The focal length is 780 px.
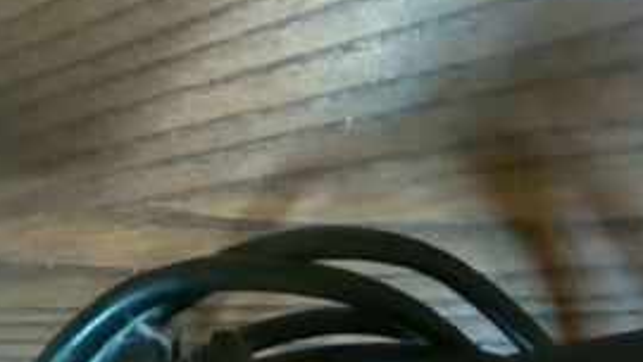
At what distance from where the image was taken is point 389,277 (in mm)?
157

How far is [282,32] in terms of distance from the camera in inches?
6.02

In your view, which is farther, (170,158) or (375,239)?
(170,158)

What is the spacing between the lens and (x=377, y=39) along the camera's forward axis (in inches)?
5.80

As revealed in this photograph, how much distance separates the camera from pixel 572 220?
14.4cm

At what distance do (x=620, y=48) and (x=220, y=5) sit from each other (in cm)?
7.4

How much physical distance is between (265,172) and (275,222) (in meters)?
0.01

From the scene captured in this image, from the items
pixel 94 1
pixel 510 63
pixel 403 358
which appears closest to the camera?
pixel 403 358

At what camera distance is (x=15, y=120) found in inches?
7.00

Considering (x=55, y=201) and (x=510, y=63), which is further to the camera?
(x=55, y=201)

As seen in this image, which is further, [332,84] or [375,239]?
[332,84]

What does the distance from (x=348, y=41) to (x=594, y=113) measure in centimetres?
4.4

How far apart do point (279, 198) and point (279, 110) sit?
0.060 feet

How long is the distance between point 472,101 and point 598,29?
24 millimetres

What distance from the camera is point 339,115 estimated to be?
0.15 m

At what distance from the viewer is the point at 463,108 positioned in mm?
145

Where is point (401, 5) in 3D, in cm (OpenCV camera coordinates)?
(1.5, -3.3, 14.4)

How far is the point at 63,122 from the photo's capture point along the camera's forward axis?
6.84 inches

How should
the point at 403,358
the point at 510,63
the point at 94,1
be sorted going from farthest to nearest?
the point at 94,1
the point at 510,63
the point at 403,358

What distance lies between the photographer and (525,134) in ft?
0.47

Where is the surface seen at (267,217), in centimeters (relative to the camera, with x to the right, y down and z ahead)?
(-1.1, 0.7, 16.3)

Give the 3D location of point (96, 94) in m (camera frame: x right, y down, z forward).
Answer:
(-0.051, -0.019, 0.169)

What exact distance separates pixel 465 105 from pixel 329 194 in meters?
0.03
